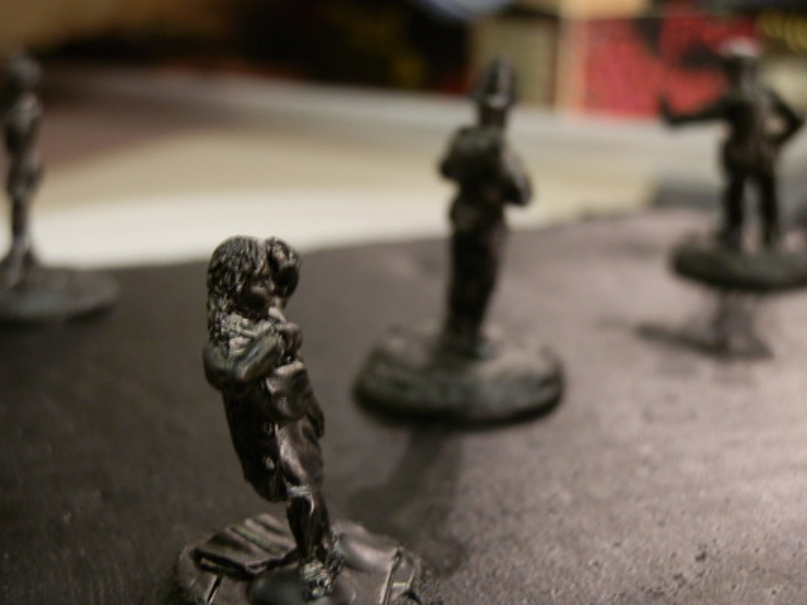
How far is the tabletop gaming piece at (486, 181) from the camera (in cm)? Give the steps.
Edge pixels: (513, 68), (381, 408)
Physical size ≈ 4.2 cm
Size in the image = √((513 - 381)² + (408 - 68)²) = 365 px
Focal length ≈ 1420 px
Distance from the camera = focal length · physical size / size in the image = 1420 · 4.2 / 365 = 16.3 cm
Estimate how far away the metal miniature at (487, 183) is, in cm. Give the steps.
Edge pixels: (511, 67), (378, 407)
Physical size ≈ 4.2 cm
Size in the image = √((511 - 378)² + (407 - 67)²) = 365 px
Distance from the camera = focal length · physical size / size in the image = 1420 · 4.2 / 365 = 16.3 cm
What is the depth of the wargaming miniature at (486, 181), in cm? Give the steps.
Edge pixels: (513, 68), (381, 408)
Physical size ≈ 4.2 cm
Size in the image = √((513 - 381)² + (408 - 68)²) = 365 px
Distance from the camera = focal length · physical size / size in the image = 1420 · 4.2 / 365 = 16.3 cm
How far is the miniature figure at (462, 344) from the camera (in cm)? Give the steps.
Edge pixels: (510, 65), (377, 407)
Physical size ≈ 4.3 cm
Size in the image = √((510 - 377)² + (407 - 65)²) = 367 px
Distance from the camera = focal length · physical size / size in the image = 1420 · 4.3 / 367 = 16.6 cm
